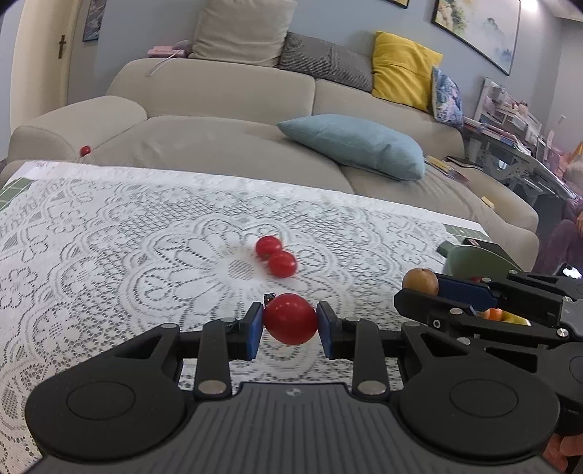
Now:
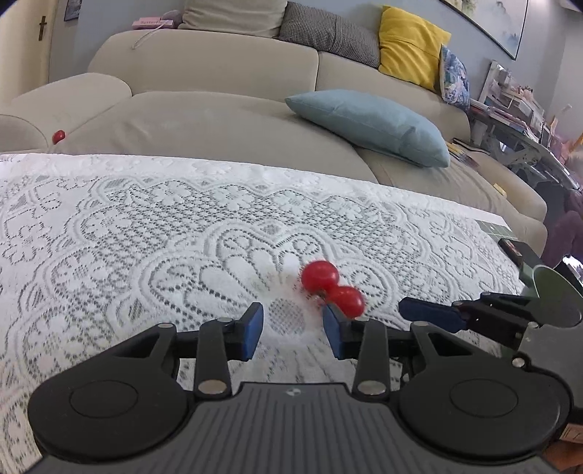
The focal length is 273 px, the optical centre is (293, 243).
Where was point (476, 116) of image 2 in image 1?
[471, 134]
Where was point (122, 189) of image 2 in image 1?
[139, 191]
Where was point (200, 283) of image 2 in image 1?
[187, 248]
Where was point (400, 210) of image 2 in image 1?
[361, 213]
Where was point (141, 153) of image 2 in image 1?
[154, 167]
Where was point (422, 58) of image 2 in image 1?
[414, 80]
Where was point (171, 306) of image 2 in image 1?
[166, 259]
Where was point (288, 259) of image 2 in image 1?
[251, 239]
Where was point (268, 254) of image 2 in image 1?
[237, 234]
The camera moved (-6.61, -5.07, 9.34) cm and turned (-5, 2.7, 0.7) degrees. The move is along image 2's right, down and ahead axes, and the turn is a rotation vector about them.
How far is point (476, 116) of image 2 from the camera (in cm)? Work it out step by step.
In image 1: (471, 134)
Lens distortion: too large to triangulate
Estimated depth: about 124.4 cm
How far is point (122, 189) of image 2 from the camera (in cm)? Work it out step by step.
In image 1: (139, 191)
Lens distortion: too large to triangulate
Estimated depth: about 28.0 cm
